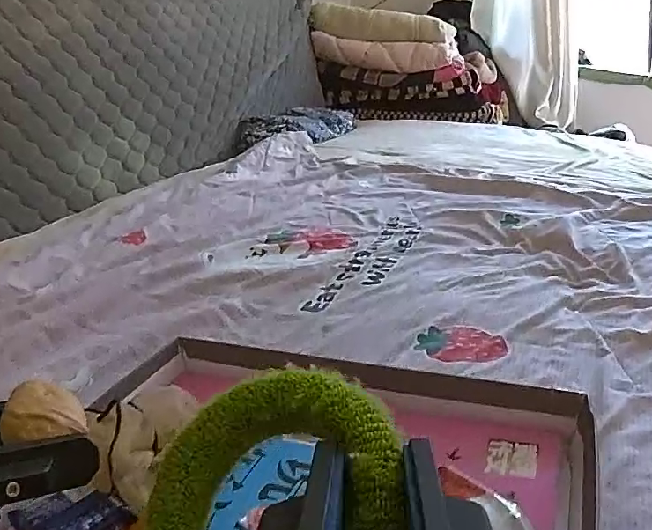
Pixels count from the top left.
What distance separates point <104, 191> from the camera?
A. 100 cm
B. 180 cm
A
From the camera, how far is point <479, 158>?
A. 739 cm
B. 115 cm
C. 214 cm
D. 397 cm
B
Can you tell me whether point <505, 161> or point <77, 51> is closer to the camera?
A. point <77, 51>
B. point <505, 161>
A
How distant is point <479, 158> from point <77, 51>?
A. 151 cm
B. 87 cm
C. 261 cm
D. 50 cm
B
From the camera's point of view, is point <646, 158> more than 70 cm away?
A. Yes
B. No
A
